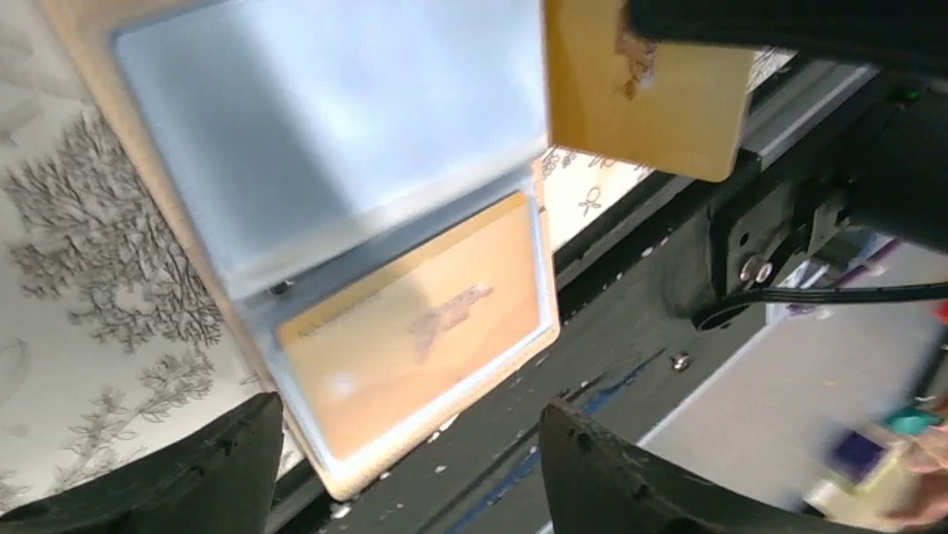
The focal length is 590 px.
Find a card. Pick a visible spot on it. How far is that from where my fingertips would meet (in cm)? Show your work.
Where the fingertips would meet: pixel (405, 406), depth ≈ 14.9 cm
Card: pixel (645, 95), depth ≈ 14.2 cm
Forward = object depth − fingertip depth = 14.2 − 14.9 = -0.7 cm
Right of the fingertips ≈ 5.9 cm
Down from the fingertips ≈ -7.7 cm
Straight-line distance = √(forward² + right² + down²) = √((-0.7)² + 5.9² + (-7.7)²) = 9.7 cm
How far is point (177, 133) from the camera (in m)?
0.120
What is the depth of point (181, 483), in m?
0.087
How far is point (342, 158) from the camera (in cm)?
13.9
